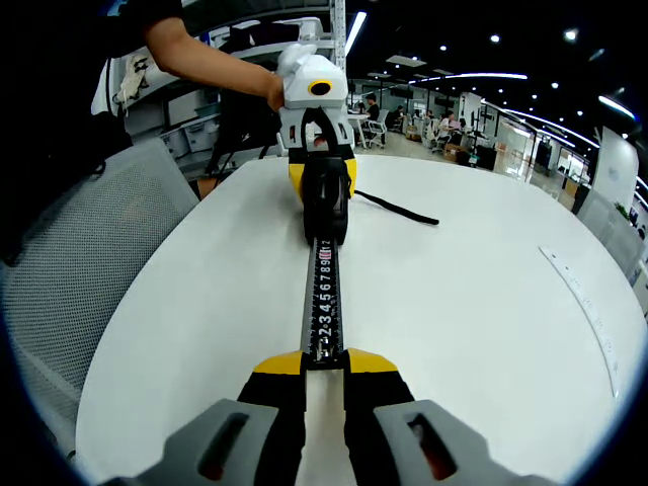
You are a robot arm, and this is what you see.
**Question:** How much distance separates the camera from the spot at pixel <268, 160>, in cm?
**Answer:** 53.3

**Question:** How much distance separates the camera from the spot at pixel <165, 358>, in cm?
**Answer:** 11.4

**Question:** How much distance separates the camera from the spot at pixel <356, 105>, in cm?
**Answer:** 422.1

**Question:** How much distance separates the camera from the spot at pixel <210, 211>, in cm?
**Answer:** 30.0

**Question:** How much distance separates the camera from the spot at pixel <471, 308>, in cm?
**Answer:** 15.2

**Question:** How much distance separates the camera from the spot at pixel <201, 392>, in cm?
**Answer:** 10.0

